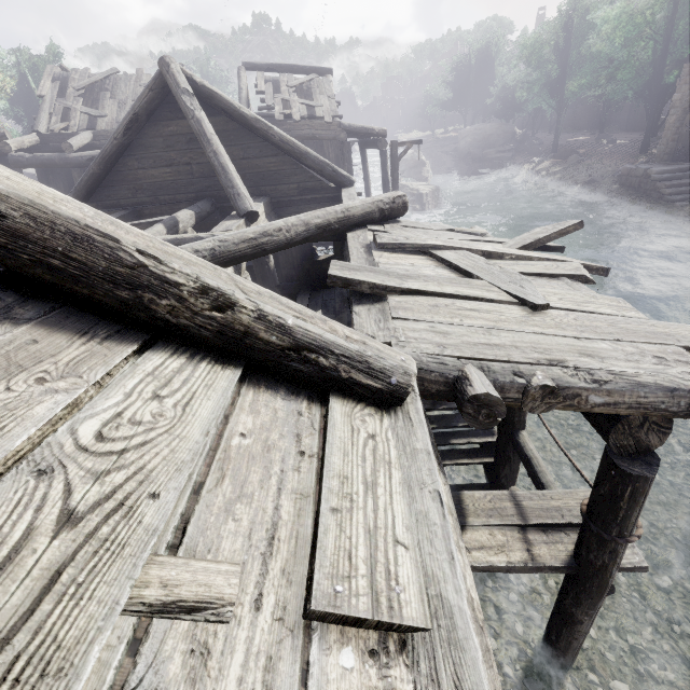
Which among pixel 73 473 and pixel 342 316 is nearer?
pixel 73 473

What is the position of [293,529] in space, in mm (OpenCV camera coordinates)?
(-186, 670, 1250)

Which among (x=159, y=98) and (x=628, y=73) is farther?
(x=628, y=73)

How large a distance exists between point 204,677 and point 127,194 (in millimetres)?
12158

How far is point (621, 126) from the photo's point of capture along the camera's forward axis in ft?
146

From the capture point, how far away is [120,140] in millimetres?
9141

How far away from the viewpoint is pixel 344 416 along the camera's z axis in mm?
1795

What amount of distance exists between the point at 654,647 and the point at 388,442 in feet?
23.5

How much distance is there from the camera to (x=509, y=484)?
652 centimetres

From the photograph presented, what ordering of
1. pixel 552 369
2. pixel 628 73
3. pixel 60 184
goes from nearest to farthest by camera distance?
pixel 552 369 < pixel 60 184 < pixel 628 73

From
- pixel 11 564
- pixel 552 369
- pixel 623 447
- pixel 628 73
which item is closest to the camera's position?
pixel 11 564

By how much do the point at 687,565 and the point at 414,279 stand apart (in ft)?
25.3

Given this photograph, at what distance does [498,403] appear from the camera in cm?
231

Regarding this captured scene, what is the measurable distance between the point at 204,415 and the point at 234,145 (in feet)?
33.3

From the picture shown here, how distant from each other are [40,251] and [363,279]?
7.80ft

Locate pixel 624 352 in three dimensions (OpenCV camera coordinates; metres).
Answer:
(2.34, 0.06, 2.88)

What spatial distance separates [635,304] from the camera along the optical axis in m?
13.7

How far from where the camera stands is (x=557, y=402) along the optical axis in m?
2.57

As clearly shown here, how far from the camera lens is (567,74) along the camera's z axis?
3272cm

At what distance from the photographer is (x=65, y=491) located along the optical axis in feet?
3.09

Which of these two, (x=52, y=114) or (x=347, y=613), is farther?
(x=52, y=114)

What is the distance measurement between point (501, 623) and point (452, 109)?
61.4 meters

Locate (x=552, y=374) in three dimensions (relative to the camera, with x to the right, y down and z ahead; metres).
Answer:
(1.54, 0.22, 2.57)
